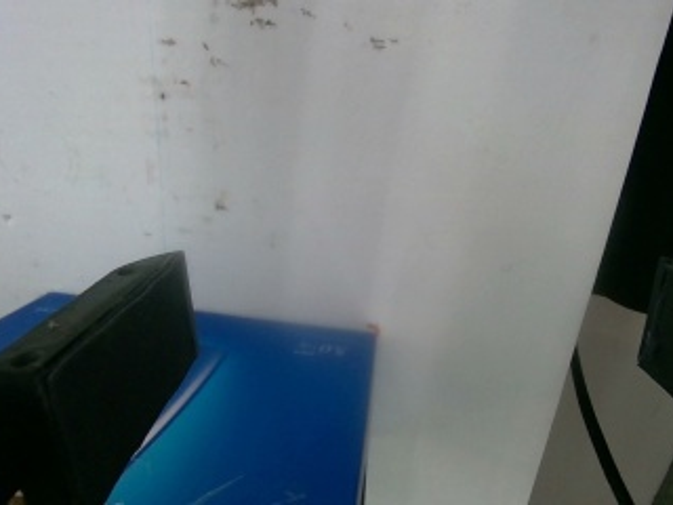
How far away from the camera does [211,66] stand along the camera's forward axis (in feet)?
0.928

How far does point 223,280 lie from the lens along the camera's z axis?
33.2 centimetres

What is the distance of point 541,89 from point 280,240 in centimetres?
19.0

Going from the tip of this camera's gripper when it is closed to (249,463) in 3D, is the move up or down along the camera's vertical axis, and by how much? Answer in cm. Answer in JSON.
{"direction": "down", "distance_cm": 8.8}

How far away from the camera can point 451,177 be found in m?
0.285

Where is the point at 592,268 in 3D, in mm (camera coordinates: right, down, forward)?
(171, 11, 293)

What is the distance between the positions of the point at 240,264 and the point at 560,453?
118.8 centimetres

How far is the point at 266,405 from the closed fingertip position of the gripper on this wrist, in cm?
16.4

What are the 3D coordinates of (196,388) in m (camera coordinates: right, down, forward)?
(-0.076, 0.075, 0.257)

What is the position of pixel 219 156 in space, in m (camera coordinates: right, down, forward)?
(-0.075, -0.062, 0.301)

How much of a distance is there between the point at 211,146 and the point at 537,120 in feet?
0.670

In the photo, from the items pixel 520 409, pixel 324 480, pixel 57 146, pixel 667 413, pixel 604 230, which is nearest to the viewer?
pixel 324 480

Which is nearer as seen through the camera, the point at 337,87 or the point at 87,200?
the point at 337,87

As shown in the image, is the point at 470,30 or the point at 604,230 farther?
the point at 604,230

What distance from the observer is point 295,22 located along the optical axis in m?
0.268

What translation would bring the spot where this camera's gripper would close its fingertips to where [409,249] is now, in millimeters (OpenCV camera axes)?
(31, -10, 193)

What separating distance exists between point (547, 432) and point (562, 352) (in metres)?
0.072

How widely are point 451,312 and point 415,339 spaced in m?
0.033

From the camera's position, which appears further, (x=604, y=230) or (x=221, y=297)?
(x=221, y=297)

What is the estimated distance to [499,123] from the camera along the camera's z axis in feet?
0.887

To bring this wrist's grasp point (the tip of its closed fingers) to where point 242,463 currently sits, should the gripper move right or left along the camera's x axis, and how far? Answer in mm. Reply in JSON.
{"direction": "left", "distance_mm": 61}

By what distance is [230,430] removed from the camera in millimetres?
229

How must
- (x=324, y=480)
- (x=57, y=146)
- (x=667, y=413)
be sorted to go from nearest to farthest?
(x=324, y=480) → (x=57, y=146) → (x=667, y=413)

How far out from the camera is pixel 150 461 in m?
0.208

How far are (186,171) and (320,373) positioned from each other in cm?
15.7

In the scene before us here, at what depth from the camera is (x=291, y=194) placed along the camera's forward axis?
303 millimetres

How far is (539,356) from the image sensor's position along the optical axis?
1.049 ft
